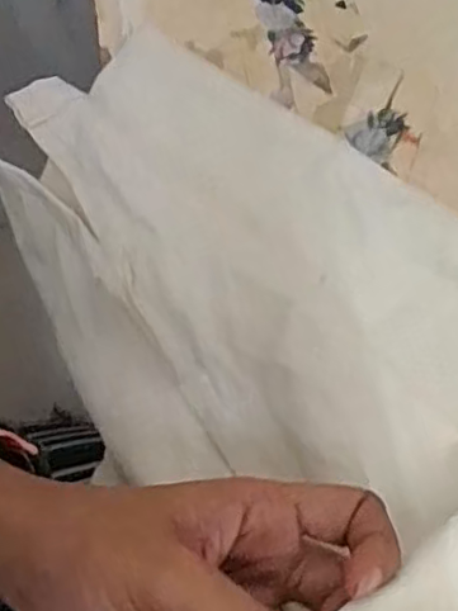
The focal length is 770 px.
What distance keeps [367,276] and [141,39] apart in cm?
19.2

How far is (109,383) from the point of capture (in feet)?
1.207

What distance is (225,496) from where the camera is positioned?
26.7 centimetres

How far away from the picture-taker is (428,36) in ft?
1.501

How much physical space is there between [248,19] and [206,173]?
0.116 meters

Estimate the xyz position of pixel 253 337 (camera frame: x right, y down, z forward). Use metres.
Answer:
(0.011, 0.014, 0.351)

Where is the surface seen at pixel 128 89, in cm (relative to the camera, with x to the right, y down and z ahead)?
(-5.6, -12.2, 42.5)

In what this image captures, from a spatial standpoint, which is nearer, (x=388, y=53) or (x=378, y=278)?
(x=378, y=278)

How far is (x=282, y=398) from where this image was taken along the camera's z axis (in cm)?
33.5

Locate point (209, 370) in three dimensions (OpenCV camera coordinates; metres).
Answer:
(-0.009, 0.030, 0.356)

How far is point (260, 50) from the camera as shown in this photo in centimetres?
44.5

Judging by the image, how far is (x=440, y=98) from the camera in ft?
1.462

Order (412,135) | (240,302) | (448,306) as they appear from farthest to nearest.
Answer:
1. (412,135)
2. (448,306)
3. (240,302)

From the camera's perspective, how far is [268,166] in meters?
0.407

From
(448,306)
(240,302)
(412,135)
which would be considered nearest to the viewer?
(240,302)

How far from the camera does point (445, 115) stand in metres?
0.442

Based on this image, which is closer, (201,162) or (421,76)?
(201,162)

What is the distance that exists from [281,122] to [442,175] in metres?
0.093

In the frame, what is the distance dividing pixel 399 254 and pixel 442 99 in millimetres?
108

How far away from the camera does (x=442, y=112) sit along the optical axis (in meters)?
0.442

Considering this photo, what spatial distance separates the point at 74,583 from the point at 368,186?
0.255 m

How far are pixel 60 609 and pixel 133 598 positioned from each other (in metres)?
0.034
